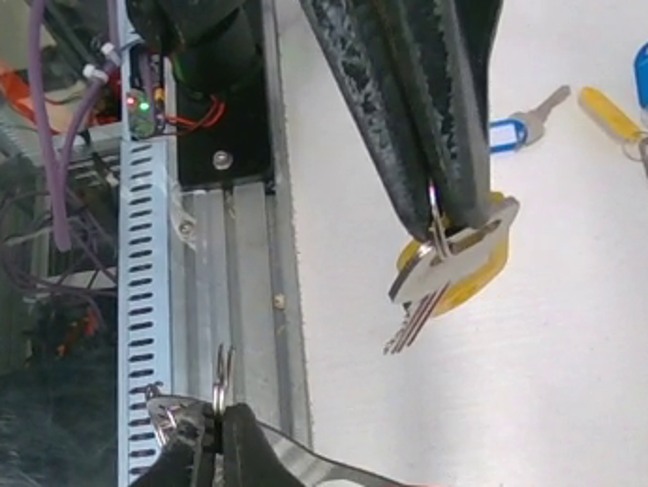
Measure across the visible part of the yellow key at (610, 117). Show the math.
Actual span ~ 4.7 cm
Opposite edges: (581, 91), (636, 139)
Span in pixels = sqrt((636 - 581)**2 + (139 - 91)**2) = 73 px
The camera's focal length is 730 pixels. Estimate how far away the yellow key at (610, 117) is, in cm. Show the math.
Distance from the camera = focal length * actual span / span in pixels = 730 * 4.7 / 73 = 47.0 cm
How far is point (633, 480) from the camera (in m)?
0.393
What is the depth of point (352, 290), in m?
0.471
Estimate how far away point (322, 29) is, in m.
0.098
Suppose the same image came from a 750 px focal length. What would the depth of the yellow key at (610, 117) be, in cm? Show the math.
Distance from the camera = focal length * actual span / span in pixels = 750 * 4.7 / 73 = 48.3 cm
